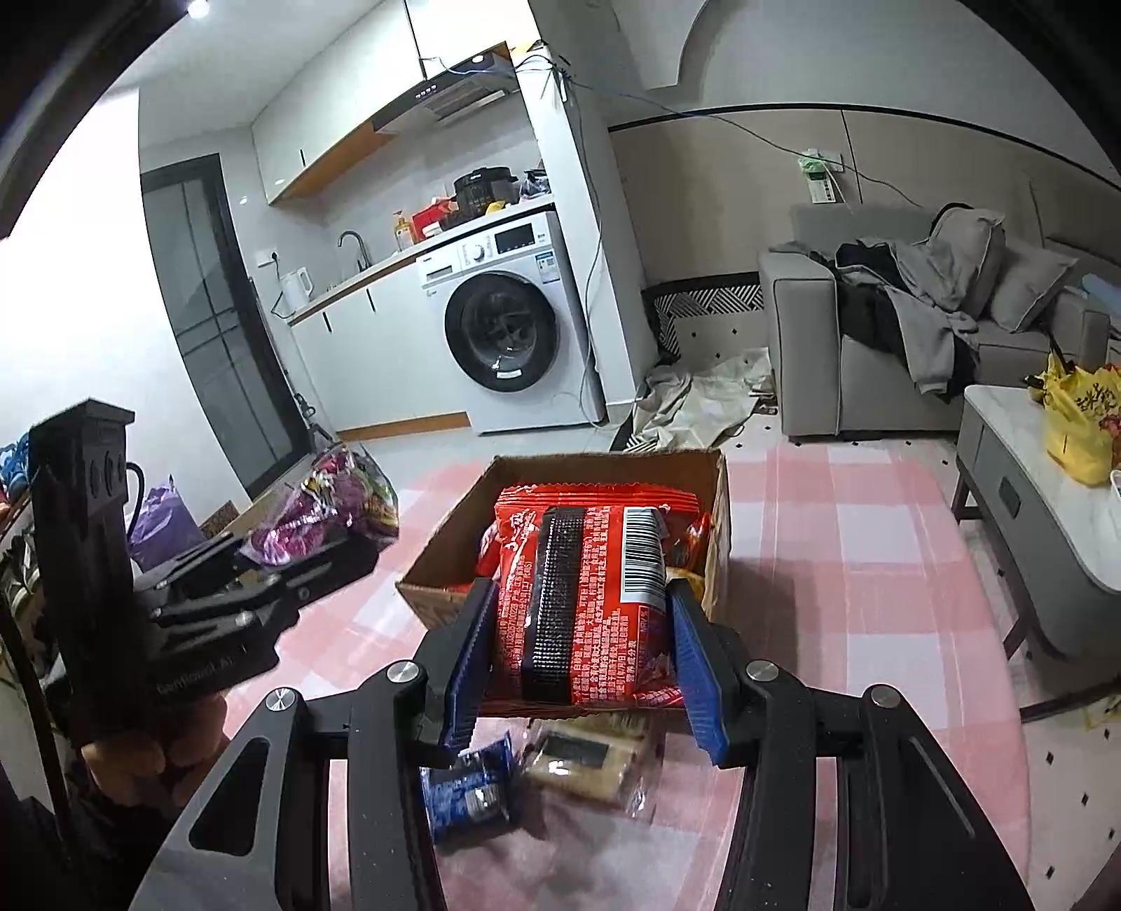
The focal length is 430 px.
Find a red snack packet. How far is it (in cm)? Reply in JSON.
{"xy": [581, 634], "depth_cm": 10.0}
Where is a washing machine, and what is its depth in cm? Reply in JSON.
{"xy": [499, 289], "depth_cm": 166.8}
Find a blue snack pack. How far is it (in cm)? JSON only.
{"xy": [464, 795], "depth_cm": 21.8}
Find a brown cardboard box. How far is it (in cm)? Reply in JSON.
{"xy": [449, 555], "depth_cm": 33.2}
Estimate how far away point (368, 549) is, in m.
0.183
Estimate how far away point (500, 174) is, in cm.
170.1
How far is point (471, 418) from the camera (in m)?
2.181
